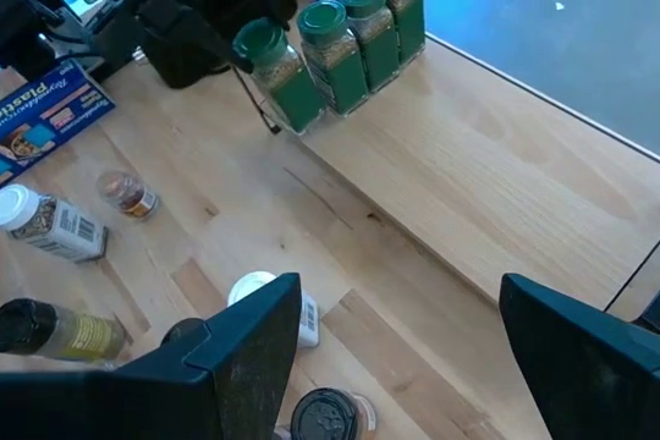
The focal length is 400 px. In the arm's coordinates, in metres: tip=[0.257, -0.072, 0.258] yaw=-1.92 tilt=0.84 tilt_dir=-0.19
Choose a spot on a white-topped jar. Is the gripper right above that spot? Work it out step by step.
White-topped jar: at (50, 226)
Spot straight below the gripper: (430, 383)
Error right in the image ≈ -0.366 m
Error up in the image ≈ 0.142 m
Image right, in the arm's axes = (cos(yaw), sin(yaw)) = (cos(-1.92), sin(-1.92)) = (-0.342, -0.940)
Image up, in the arm's axes = (-sin(yaw), cos(yaw)) = (0.940, -0.342)
Move = error right * image right + error up * image up = -0.366 * (-0.342, -0.940) + 0.142 * (0.940, -0.342) = (0.259, 0.295) m
Goal = tip + move = (0.257, -0.072) + (0.259, 0.295) = (0.516, 0.223) m
Length of the move = sqrt(0.259^2 + 0.295^2) = 0.393 m
Lined up (within 0.02 m)? 0.393 >= 0.02, so no
